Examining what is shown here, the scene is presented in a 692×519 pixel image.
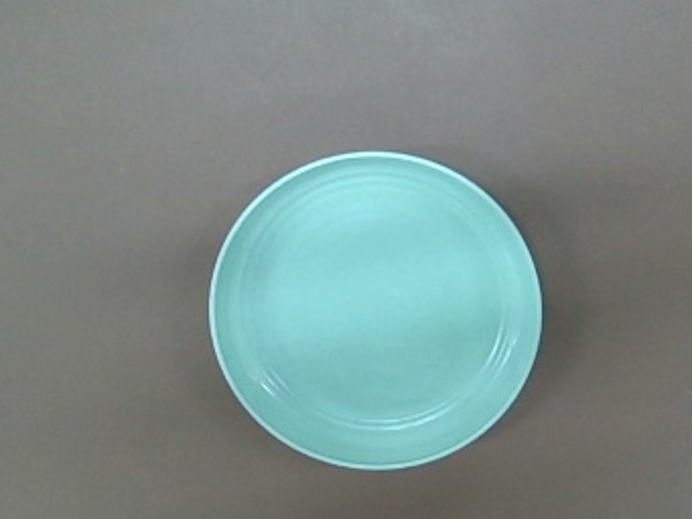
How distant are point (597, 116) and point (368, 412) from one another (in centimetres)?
23.0

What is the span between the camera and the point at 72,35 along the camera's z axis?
469 millimetres

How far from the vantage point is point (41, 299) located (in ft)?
1.655

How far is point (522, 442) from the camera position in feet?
1.653

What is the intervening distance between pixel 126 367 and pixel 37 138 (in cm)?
14.9

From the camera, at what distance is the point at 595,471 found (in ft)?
1.656

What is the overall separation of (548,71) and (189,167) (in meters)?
0.219

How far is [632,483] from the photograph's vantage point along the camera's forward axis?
0.505m

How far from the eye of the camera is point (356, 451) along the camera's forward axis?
0.491 metres

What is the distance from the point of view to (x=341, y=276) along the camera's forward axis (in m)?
0.485

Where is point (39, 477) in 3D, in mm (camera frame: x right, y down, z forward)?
(-201, 144, 531)

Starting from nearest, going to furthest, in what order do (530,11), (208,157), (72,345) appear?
1. (530,11)
2. (208,157)
3. (72,345)

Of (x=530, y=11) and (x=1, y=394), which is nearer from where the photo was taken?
(x=530, y=11)

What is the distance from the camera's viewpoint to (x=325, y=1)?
455 millimetres

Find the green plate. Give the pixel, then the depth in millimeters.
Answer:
(376, 311), 488 millimeters

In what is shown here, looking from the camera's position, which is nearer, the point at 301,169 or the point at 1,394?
the point at 301,169

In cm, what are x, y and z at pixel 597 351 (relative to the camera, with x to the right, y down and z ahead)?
(16.0, 5.9, 48.7)

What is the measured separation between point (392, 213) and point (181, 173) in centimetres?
12.8
